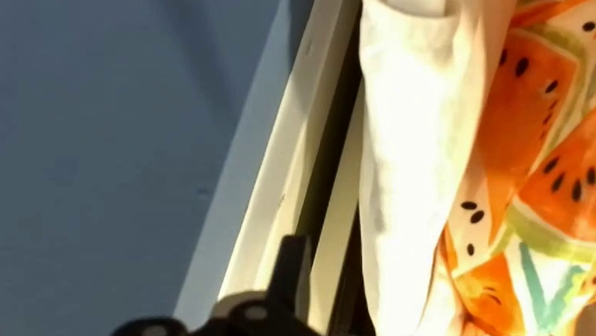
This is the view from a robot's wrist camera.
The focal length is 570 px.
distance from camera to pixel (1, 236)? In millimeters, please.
190 millimeters
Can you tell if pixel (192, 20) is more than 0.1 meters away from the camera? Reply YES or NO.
YES
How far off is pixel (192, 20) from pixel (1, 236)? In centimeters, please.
9.5 centimeters
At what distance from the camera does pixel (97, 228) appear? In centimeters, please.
18.7 centimeters
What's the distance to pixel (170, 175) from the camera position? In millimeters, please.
190 millimeters
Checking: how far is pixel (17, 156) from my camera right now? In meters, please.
0.197 meters
